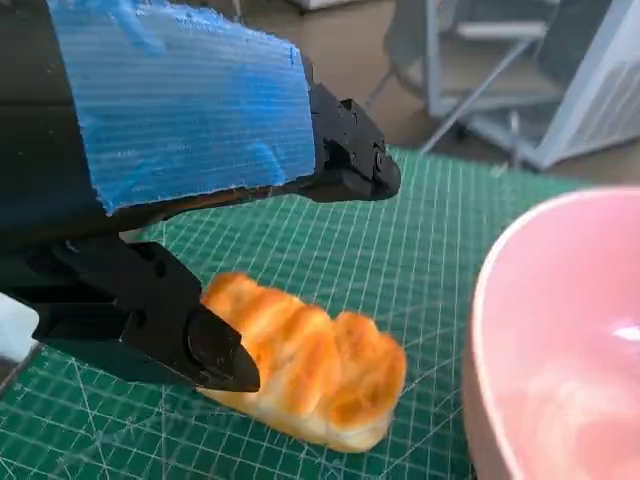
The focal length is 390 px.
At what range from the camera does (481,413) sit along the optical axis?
109mm

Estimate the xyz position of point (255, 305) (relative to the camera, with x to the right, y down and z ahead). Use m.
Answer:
(-0.030, 0.030, 0.189)

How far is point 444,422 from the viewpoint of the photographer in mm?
196

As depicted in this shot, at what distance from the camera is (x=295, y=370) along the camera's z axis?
169 millimetres

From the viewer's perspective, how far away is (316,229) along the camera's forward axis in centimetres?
28.6

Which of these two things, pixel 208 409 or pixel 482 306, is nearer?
pixel 482 306

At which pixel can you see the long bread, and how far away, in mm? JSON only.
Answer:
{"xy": [304, 362], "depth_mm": 171}

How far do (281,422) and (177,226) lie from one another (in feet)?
0.54

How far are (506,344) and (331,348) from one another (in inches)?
3.28

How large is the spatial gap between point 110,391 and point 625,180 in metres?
1.61

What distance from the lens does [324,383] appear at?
0.549 feet

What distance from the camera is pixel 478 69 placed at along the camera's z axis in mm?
1023

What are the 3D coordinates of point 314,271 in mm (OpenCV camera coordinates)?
(-3, 19, 260)

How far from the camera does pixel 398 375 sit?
6.71 inches

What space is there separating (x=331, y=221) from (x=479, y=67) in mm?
961

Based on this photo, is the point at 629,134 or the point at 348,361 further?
the point at 629,134

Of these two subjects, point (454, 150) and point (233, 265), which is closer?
point (233, 265)

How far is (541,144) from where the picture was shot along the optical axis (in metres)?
1.30
